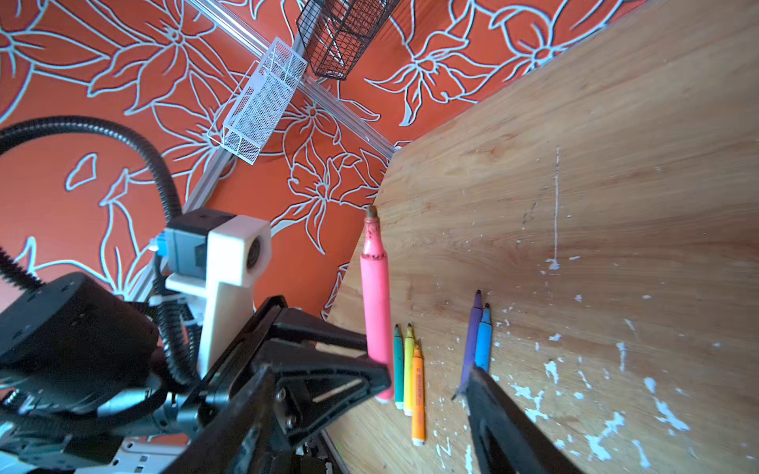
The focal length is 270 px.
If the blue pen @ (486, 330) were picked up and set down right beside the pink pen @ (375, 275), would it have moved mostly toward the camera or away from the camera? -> toward the camera
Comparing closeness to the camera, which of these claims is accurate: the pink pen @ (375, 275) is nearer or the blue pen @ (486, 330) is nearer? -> the pink pen is nearer
